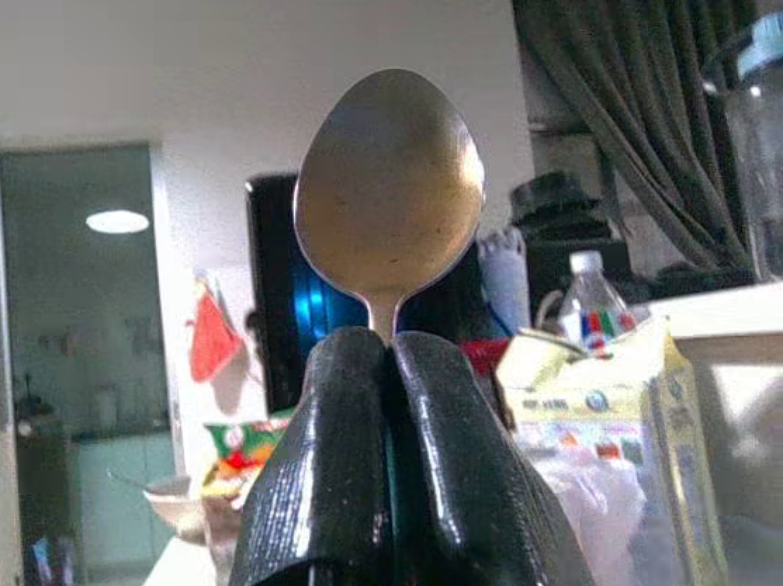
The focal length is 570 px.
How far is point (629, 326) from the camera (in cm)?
58.0
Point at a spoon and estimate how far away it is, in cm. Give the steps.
Location: (388, 203)
Edges: (317, 272), (457, 114)
Size in the image = √((457 - 317)² + (272 - 114)²) = 211 px
Real size ≈ 5.0 cm
Depth = focal length × real size / size in the image = 570 × 5.0 / 211 = 13.5 cm
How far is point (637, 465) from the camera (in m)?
0.44
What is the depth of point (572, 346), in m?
0.54
